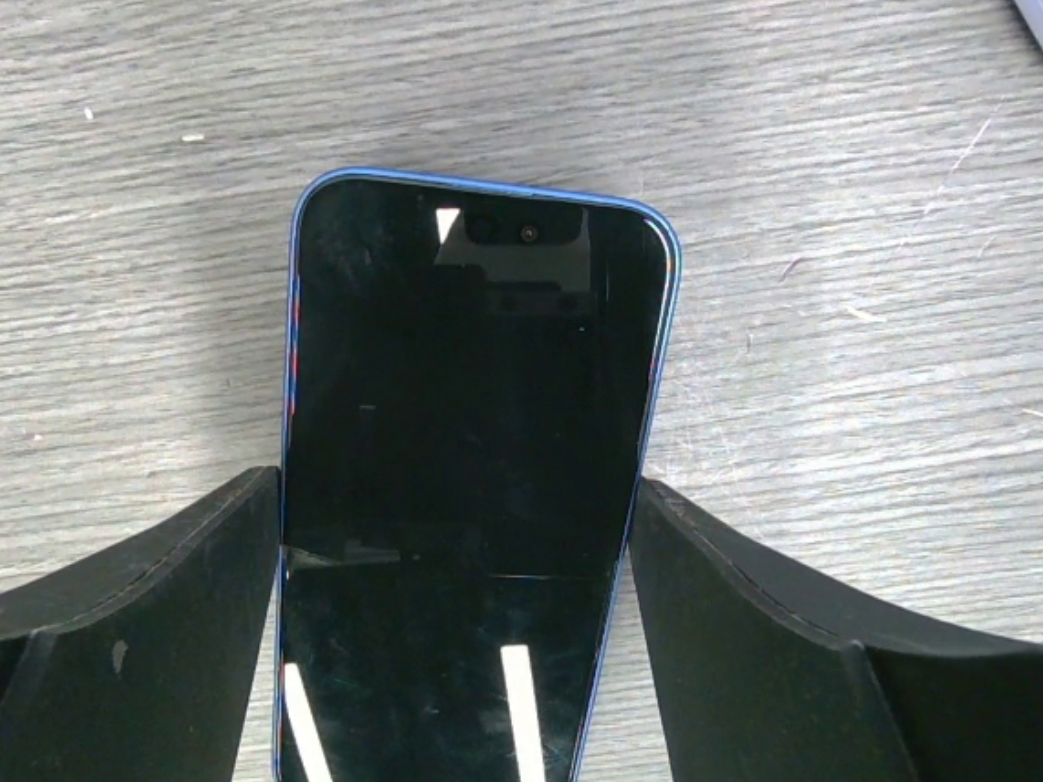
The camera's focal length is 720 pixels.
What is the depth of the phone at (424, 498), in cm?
14.4
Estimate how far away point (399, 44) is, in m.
0.140
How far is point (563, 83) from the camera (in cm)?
14.0
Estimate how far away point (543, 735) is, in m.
0.158
